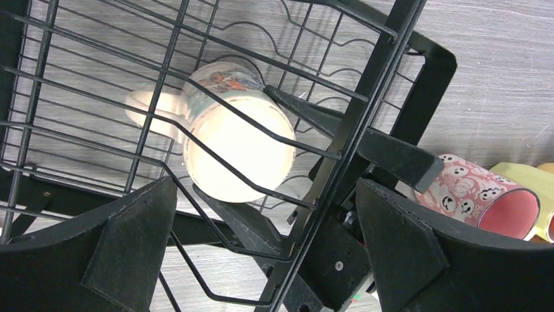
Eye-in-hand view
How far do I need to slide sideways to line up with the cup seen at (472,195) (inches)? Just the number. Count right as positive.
9.5
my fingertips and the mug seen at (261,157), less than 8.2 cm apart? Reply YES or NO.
YES.
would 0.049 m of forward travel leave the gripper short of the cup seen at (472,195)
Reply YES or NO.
YES.
